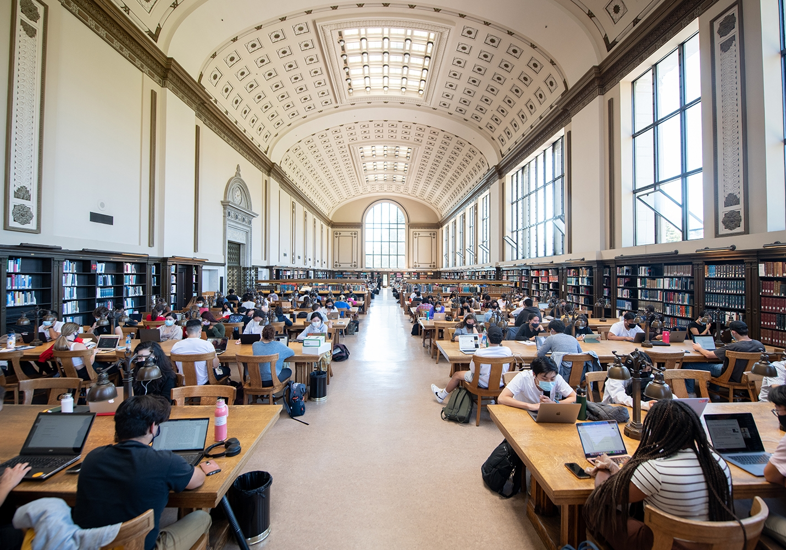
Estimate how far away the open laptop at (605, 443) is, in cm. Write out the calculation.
Edge pixels: (576, 423), (627, 459)
Actual size parallel to the image plane ≈ 37.1 cm
Apparent size = √((627 - 576)² + (459 - 423)²) = 62 px
Focal length ≈ 370 px
Depth = focal length · actual size / apparent size = 370 · 37.1 / 62 = 221.4 cm
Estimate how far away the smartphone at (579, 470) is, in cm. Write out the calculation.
Edge pixels: (567, 462), (586, 478)
Actual size parallel to the image plane ≈ 13.6 cm
Apparent size = √((586 - 567)² + (478 - 462)²) = 25 px
Depth = focal length · actual size / apparent size = 370 · 13.6 / 25 = 201.3 cm
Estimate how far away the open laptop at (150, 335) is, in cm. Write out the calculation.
Edge pixels: (138, 335), (160, 335)
Actual size parallel to the image plane ≈ 34.1 cm
Apparent size = 160 - 138 = 22 px
Depth = focal length · actual size / apparent size = 370 · 34.1 / 22 = 573.5 cm
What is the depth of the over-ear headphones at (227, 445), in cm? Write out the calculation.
Edge pixels: (203, 454), (240, 444)
Actual size parallel to the image plane ≈ 22.8 cm
Apparent size = √((240 - 203)² + (454 - 444)²) = 38 px
Depth = focal length · actual size / apparent size = 370 · 22.8 / 38 = 222.0 cm
